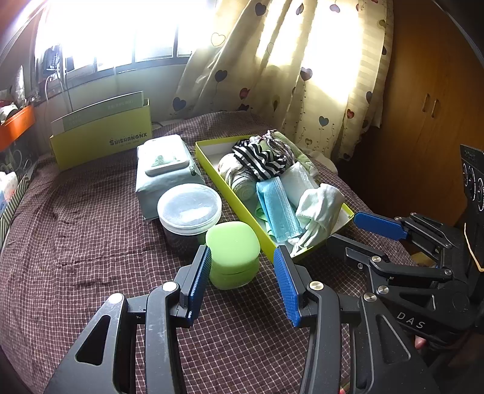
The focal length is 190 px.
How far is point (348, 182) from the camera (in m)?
0.98
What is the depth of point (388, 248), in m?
0.24
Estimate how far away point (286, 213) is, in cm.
23.4
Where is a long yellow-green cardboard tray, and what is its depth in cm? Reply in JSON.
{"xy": [268, 245], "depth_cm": 21.2}
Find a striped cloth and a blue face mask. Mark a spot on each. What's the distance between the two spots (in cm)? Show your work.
Striped cloth: pixel (266, 164), depth ≈ 25.3 cm
Blue face mask: pixel (274, 203), depth ≈ 23.7 cm
Gap in the image plane ≈ 5.4 cm
Depth gap = 25.3 - 23.7 = 1.6 cm
Straight-line distance = √(gap in the image plane² + depth gap²) = √(5.4² + 1.6²) = 5.6 cm
